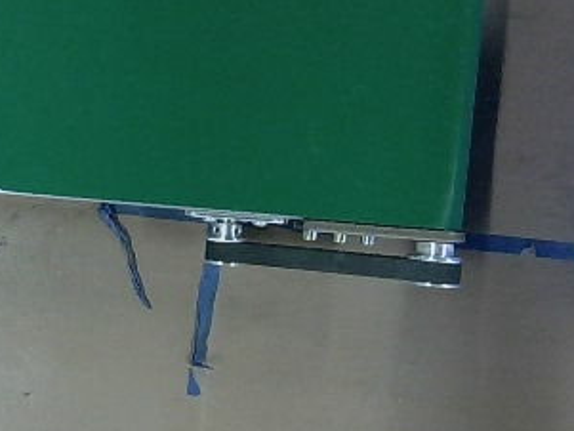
> Length of the straight line joining the spot at pixel column 336, row 182 and the spot at pixel column 218, row 351?
1: 18cm 2: 13cm
2
> Along the viewing direction, how far away is the spot at pixel column 176, row 252?
1: 49cm 2: 24cm 3: 98cm
1
> Looking at this photo, what's the depth of the spot at pixel column 73, row 369?
1: 74cm 2: 48cm
2
> Distance, the spot at pixel column 277, row 334 to the spot at pixel column 351, row 111?
1: 29cm 2: 14cm
2
